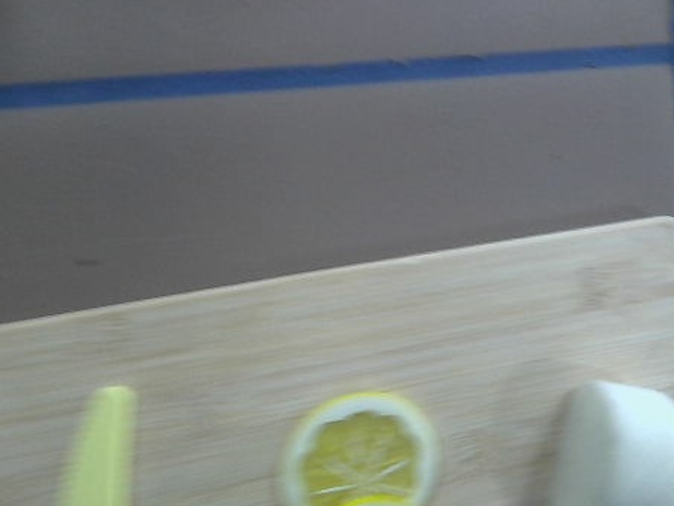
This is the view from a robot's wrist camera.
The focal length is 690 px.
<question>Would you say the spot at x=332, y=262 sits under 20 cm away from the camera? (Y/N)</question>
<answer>N</answer>
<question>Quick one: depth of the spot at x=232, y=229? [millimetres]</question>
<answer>281</answer>
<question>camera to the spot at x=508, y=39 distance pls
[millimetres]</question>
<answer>301</answer>
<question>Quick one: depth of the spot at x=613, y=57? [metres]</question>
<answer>0.306</answer>
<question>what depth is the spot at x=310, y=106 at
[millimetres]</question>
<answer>288</answer>
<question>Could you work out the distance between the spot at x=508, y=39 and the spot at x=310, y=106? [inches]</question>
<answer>3.7</answer>
